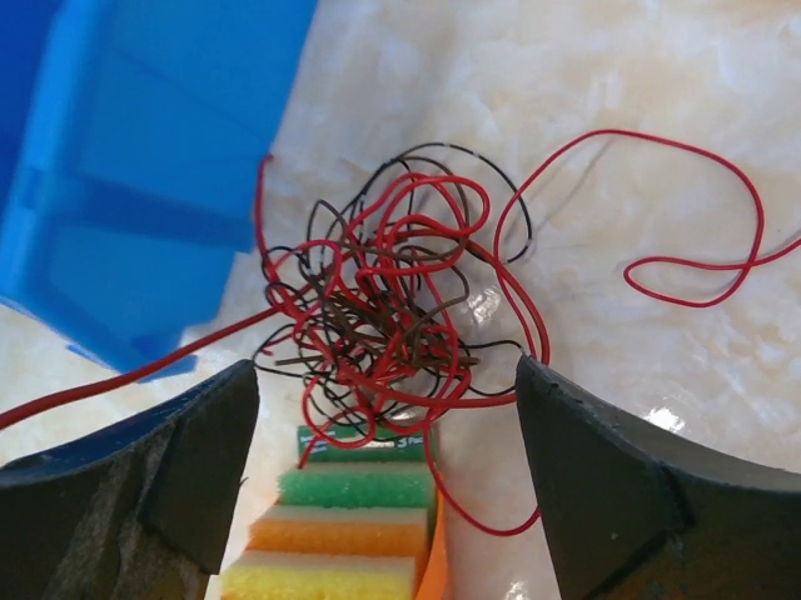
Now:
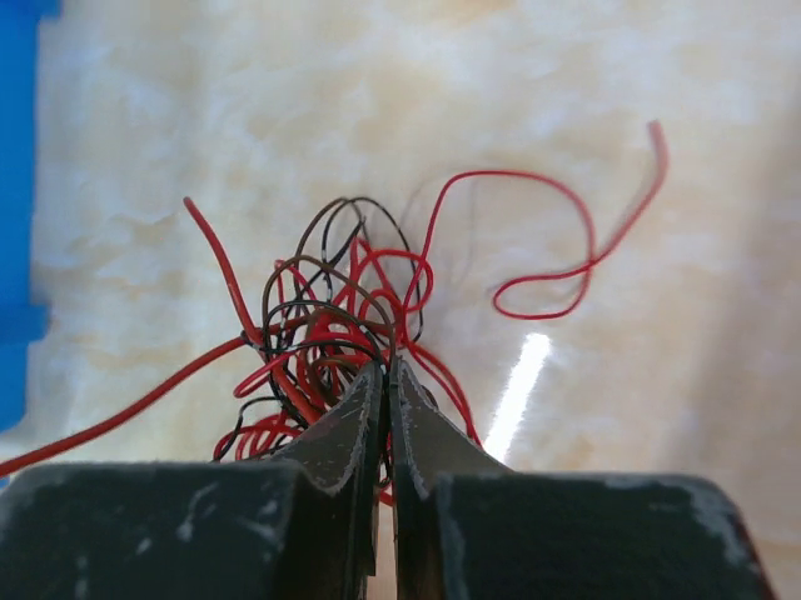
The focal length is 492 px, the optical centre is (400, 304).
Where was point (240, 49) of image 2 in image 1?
[498, 21]
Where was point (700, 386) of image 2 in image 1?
out of view
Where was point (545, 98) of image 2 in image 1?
out of view
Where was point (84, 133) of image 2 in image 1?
[335, 78]
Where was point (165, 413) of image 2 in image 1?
hidden
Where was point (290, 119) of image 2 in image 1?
[529, 95]
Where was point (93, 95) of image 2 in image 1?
[352, 46]
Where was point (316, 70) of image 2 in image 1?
[568, 51]
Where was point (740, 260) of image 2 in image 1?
out of view
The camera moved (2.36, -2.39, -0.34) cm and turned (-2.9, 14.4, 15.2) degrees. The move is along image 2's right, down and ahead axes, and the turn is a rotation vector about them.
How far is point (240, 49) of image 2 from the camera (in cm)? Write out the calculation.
Match in image 1: (498, 21)
Lens distortion: small
With the camera's turn undone = (498, 21) rotated by (2.9, -14.4, -15.2) degrees = (292, -13)
Shift in y = -13 - 49 = -62 px
Pixels from centre = -13 - 304 = -317 px
Depth = (focal length * move down - pixels from centre * move ahead) / shift = (492 * (-2.39) - (-317) * (-0.34)) / (-62) = (-1175.88 - 107.78) / (-62) = -1283.66 / (-62) = 20.7 cm
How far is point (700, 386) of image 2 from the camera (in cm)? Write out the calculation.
Match in image 1: out of view, so can't triangulate
Depth: about 21.8 cm
